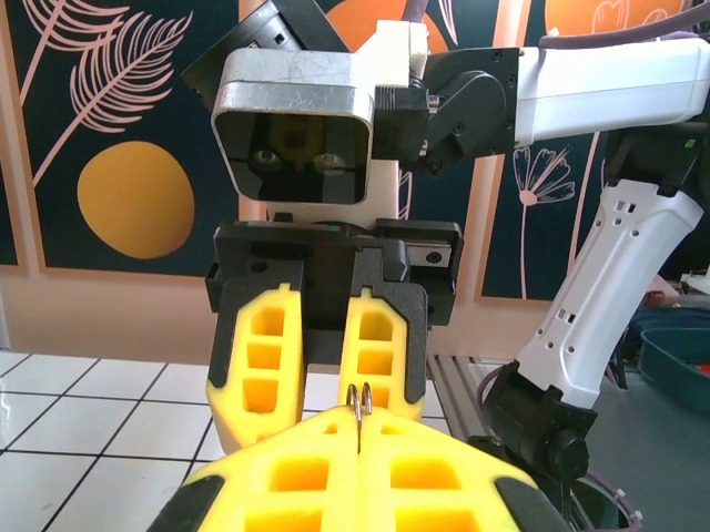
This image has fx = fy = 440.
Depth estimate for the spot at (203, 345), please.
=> about 28.7 inches
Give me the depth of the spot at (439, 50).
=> about 24.1 inches
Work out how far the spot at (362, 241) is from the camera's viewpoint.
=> about 6.3 inches
